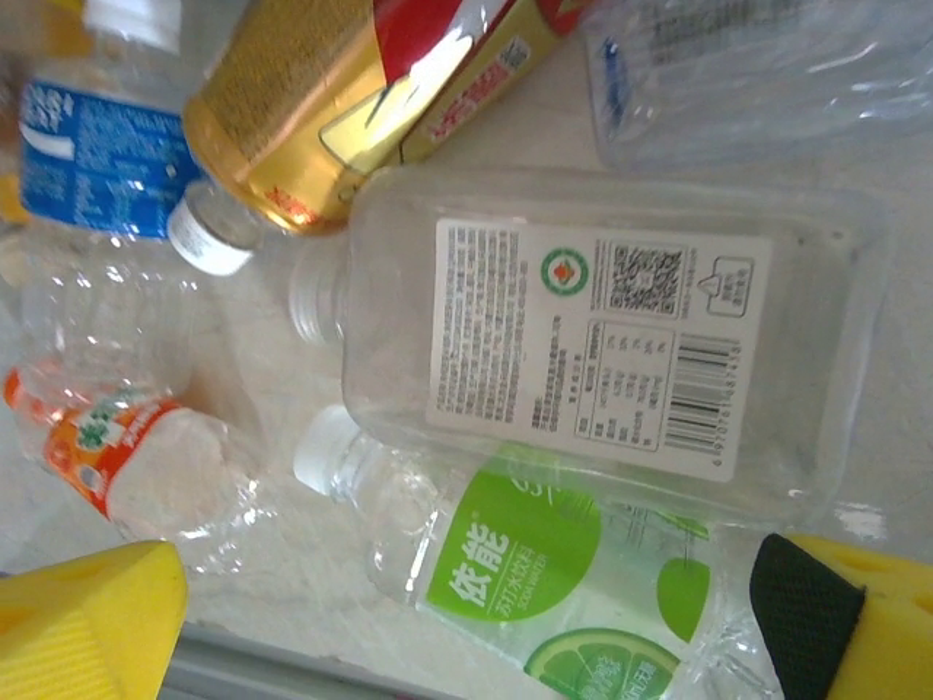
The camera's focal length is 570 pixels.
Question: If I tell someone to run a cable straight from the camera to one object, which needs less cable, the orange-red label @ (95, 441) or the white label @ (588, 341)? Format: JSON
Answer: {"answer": "the white label"}

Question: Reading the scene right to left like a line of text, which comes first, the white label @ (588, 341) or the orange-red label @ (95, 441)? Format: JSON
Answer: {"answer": "the white label"}

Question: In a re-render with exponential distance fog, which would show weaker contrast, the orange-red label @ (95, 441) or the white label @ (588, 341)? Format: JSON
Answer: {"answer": "the orange-red label"}

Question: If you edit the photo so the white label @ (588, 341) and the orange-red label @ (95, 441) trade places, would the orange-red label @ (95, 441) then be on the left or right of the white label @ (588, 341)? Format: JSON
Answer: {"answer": "right"}

